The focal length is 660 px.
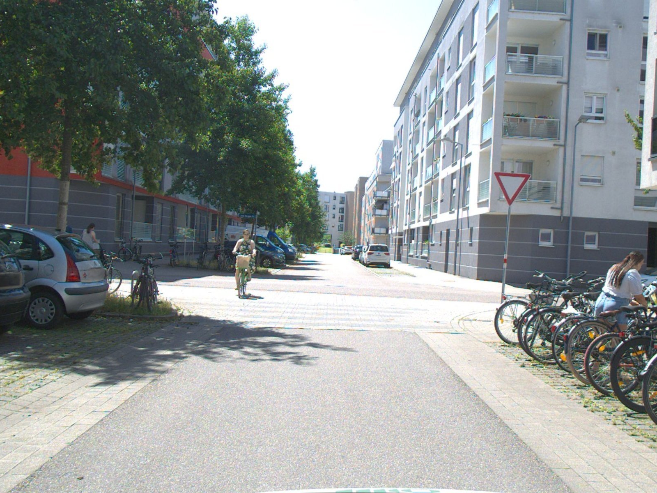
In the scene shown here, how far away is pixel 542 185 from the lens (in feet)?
101

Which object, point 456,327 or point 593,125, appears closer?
point 456,327

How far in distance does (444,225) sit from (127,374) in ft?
120

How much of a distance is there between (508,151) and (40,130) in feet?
81.8

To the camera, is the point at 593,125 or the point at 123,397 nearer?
the point at 123,397

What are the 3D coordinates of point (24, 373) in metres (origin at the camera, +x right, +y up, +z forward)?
(-3.29, -1.31, 7.30)

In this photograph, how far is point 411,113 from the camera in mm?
65364

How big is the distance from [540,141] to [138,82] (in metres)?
22.1

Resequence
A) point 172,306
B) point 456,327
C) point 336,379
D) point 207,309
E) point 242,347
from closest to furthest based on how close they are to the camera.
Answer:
point 336,379 → point 242,347 → point 456,327 → point 172,306 → point 207,309

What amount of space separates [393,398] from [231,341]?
431cm

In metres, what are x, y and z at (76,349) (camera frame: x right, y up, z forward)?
(-3.37, -1.32, 9.01)

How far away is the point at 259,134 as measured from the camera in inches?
1278

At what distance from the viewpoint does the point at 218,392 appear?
6.79 meters

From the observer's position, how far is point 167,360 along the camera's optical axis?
8.62 meters

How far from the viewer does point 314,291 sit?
2081 cm

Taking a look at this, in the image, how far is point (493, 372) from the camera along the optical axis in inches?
327

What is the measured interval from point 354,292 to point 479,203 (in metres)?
13.9

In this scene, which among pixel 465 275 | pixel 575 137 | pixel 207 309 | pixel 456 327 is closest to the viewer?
pixel 456 327

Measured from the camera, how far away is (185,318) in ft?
43.8

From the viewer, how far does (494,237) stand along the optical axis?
32.0 meters

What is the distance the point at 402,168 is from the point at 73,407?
66618 millimetres

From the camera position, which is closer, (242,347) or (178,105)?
(242,347)

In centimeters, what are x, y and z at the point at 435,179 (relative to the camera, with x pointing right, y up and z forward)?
(776, 461, 4782)
